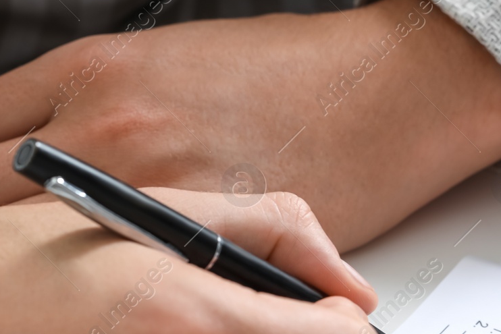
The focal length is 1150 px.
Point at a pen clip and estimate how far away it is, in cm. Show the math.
Position in the image: (106, 216)
Edge pixels: (45, 181), (186, 260)
Apparent size = sqrt((186 - 45)^2 + (260 - 181)^2) = 162 px
Real size: about 4.2 cm
Distance from the camera = focal length * real size / apparent size = 1150 * 4.2 / 162 = 29.8 cm
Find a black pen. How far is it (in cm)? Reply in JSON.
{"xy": [173, 232], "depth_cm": 30.5}
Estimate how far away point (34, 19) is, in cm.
43.1
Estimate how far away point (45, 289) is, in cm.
30.8
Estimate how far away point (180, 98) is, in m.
0.397
